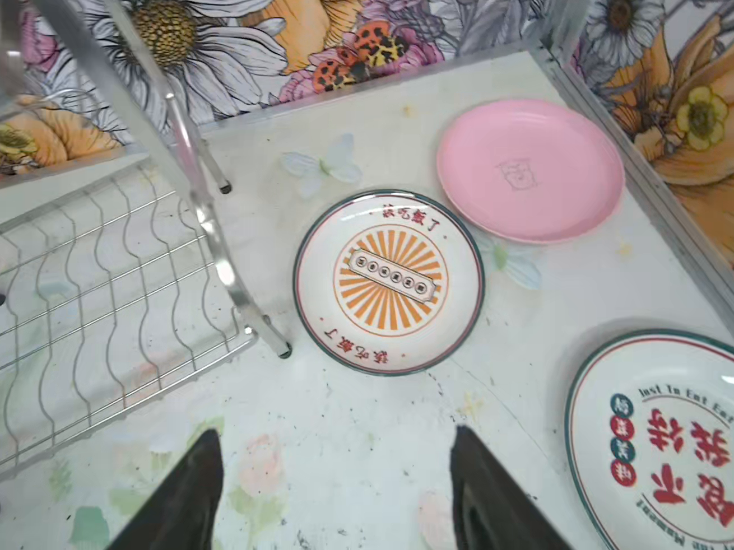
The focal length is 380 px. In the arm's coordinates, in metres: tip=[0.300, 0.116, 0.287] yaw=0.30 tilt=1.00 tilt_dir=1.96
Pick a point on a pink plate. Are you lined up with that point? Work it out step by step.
Pink plate: at (530, 168)
Spot straight below the gripper: (378, 461)
Error right in the image ≈ 0.201 m
Error up in the image ≈ 0.283 m
Image right, in the arm's axes = (cos(yaw), sin(yaw)) = (cos(0.30), sin(0.30)) = (0.955, 0.296)
Image up, in the arm's axes = (-sin(yaw), cos(yaw)) = (-0.296, 0.955)
Move = error right × image right + error up × image up = 0.201 × (0.955, 0.296) + 0.283 × (-0.296, 0.955) = (0.108, 0.330) m
New position = tip + move = (0.300, 0.116) + (0.108, 0.330) = (0.408, 0.446) m
Distance to move = √(0.108² + 0.330²) = 0.347 m
Lined up (within 0.02 m)? 0.347 ≥ 0.02, so no
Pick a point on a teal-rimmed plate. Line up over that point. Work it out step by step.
Teal-rimmed plate: at (716, 448)
Spot straight below the gripper: (378, 461)
Error right in the image ≈ 0.276 m
Error up in the image ≈ 0.006 m
Image right, in the arm's axes = (cos(yaw), sin(yaw)) = (cos(0.30), sin(0.30)) = (0.955, 0.296)
Image up, in the arm's axes = (-sin(yaw), cos(yaw)) = (-0.296, 0.955)
Move = error right × image right + error up × image up = 0.276 × (0.955, 0.296) + 0.006 × (-0.296, 0.955) = (0.262, 0.087) m
New position = tip + move = (0.300, 0.116) + (0.262, 0.087) = (0.562, 0.203) m
Distance to move = √(0.262² + 0.087²) = 0.276 m
Lined up before the move (within 0.02 m)? 0.276 ≥ 0.02, so no
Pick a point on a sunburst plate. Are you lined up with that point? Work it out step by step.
Sunburst plate: at (390, 282)
Spot straight below the gripper: (378, 461)
Error right in the image ≈ 0.023 m
Error up in the image ≈ 0.157 m
Image right, in the arm's axes = (cos(yaw), sin(yaw)) = (cos(0.30), sin(0.30)) = (0.955, 0.296)
Image up, in the arm's axes = (-sin(yaw), cos(yaw)) = (-0.296, 0.955)
Move = error right × image right + error up × image up = 0.023 × (0.955, 0.296) + 0.157 × (-0.296, 0.955) = (-0.025, 0.157) m
New position = tip + move = (0.300, 0.116) + (-0.025, 0.157) = (0.275, 0.273) m
Distance to move = √((-0.025)² + 0.157²) = 0.159 m
Lined up (within 0.02 m)? 0.159 ≥ 0.02, so no
